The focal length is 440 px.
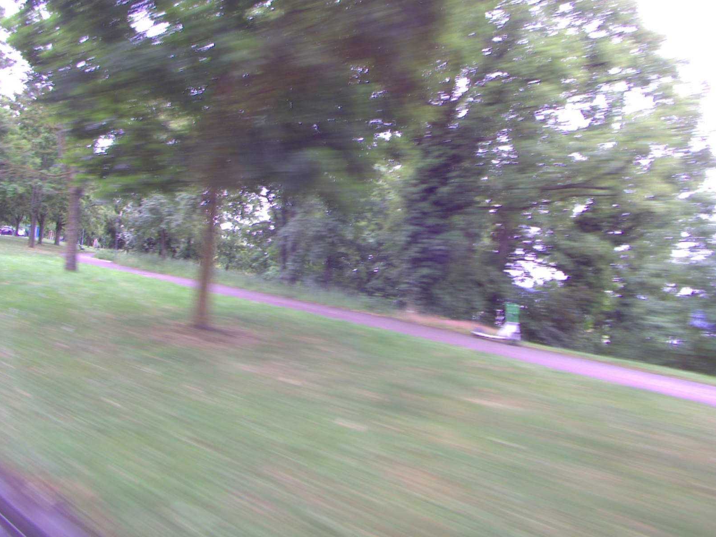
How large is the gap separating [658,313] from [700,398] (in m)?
6.57

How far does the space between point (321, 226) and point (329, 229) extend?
1.51 metres

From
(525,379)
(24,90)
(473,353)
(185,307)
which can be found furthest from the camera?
(185,307)

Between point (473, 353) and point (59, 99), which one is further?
point (473, 353)

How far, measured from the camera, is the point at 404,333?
37.2 ft

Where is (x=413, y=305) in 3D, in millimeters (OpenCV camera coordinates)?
(1905, 1235, 15219)

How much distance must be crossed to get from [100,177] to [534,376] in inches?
306

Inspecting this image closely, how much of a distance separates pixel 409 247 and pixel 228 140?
1084cm

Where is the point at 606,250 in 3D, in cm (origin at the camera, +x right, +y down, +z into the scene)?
(1030, -71, 1831)

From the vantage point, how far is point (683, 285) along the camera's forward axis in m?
16.0

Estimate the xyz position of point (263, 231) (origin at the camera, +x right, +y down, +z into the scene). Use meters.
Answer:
(-5.35, -2.00, 25.15)

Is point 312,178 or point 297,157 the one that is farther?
point 312,178

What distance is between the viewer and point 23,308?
7467 millimetres

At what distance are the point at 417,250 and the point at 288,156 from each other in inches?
368

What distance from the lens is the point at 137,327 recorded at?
268 inches

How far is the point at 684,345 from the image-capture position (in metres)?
13.2

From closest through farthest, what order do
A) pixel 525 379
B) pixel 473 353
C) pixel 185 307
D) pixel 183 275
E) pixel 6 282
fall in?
pixel 525 379 → pixel 473 353 → pixel 185 307 → pixel 6 282 → pixel 183 275

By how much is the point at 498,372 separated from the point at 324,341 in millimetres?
2949

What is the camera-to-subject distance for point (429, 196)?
14708 mm

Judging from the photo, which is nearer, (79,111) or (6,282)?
(79,111)

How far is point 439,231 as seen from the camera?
15235 millimetres

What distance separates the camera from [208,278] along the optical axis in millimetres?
6923

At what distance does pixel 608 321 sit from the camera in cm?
2860
